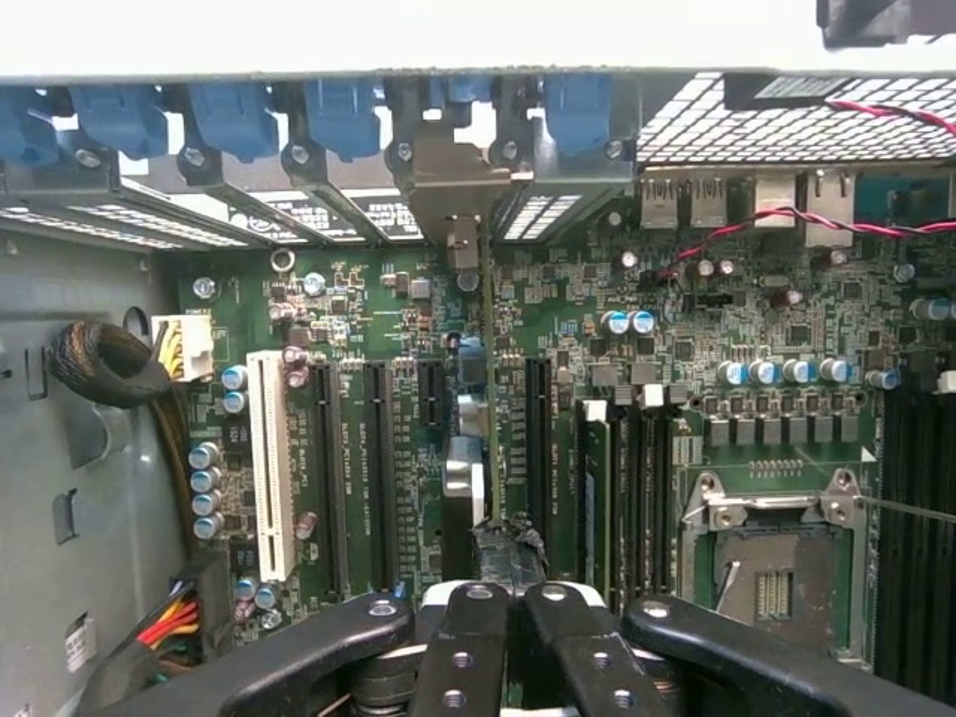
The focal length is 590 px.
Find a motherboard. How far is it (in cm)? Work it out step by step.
Pixel: (672, 417)
Edges: (190, 410), (881, 438)
Apparent size = sqrt((881 - 190)**2 + (438 - 410)**2) = 692 px
Physical size ~ 27.4 cm
Distance from the camera = focal length * physical size / apparent size = 590 * 27.4 / 692 = 23.4 cm
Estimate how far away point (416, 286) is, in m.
0.224
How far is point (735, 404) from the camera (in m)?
0.231
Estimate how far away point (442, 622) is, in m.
0.098
